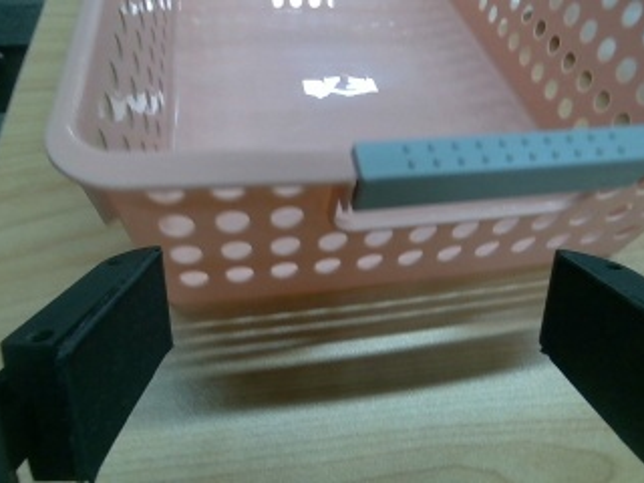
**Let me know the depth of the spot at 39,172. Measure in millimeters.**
203 millimeters

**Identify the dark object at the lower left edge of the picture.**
It is a black gripper finger.

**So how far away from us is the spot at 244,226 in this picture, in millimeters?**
126 millimeters

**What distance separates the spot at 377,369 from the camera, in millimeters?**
161 millimeters

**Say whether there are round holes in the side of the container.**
Yes, there are.

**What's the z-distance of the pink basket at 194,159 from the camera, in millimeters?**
97 millimeters

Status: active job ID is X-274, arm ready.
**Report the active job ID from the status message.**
The active job ID is X-274.

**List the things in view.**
Pink plastic basket, grey handle, wooden surface, black gripper fingers

